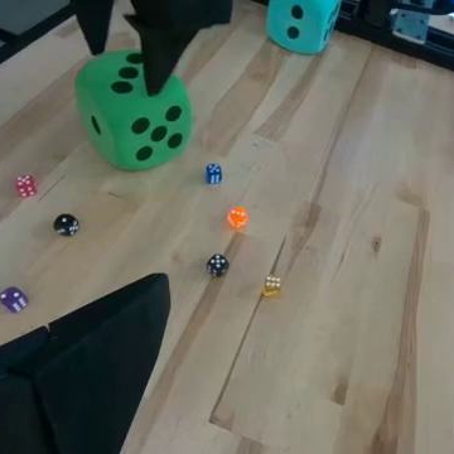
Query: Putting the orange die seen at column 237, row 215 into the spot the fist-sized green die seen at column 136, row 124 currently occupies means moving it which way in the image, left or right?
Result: Left
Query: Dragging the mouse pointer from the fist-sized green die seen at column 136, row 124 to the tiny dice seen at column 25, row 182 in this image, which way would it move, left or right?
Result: Left
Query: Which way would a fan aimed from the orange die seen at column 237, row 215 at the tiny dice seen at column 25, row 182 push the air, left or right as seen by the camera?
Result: Left
